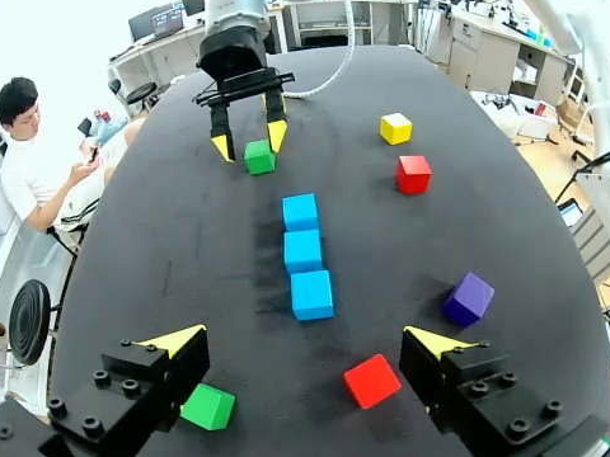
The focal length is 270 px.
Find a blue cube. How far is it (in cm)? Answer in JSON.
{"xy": [311, 297], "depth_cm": 19.6}
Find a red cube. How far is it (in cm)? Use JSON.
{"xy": [413, 175], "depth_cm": 25.9}
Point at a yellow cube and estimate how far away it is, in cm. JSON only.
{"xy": [397, 128], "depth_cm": 30.8}
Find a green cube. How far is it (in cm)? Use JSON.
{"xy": [207, 408], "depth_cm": 15.4}
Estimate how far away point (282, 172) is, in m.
0.32
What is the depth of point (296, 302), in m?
0.20
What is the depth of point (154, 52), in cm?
218.3
